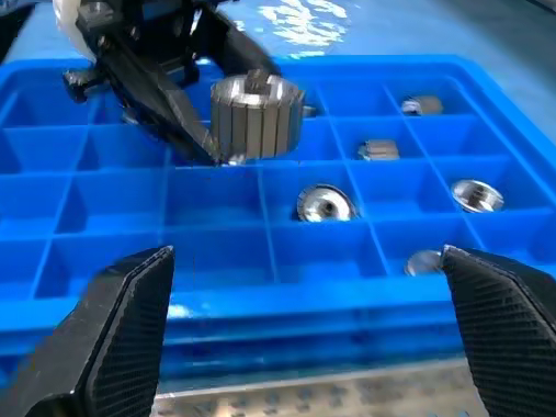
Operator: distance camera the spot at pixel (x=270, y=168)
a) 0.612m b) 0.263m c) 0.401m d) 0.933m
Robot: b)
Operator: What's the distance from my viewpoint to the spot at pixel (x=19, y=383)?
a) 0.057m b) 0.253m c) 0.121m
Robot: a)
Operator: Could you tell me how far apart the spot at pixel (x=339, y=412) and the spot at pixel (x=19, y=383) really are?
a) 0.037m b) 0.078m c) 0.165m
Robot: c)
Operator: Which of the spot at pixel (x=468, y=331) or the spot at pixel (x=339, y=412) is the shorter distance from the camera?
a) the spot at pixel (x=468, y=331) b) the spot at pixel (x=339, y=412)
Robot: a)
